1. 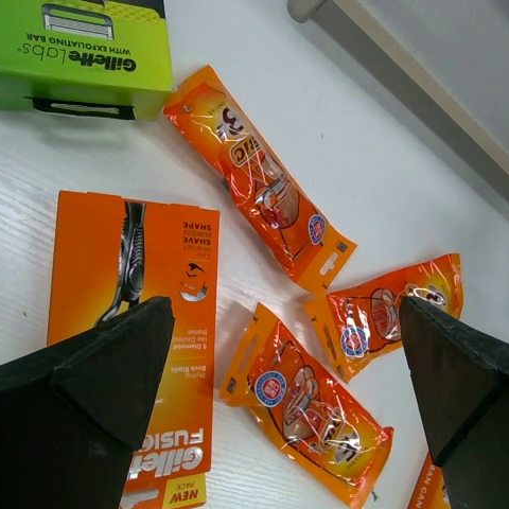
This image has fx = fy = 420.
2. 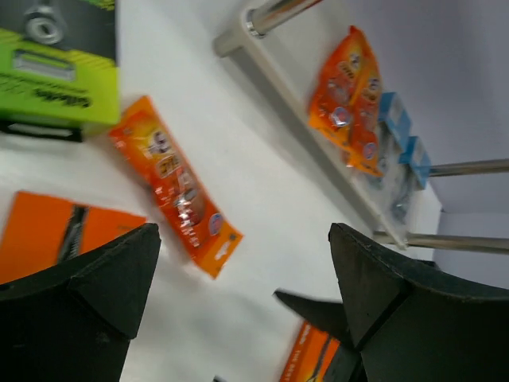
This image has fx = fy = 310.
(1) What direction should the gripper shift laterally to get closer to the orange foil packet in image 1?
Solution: right
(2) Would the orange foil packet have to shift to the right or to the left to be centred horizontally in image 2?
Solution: right
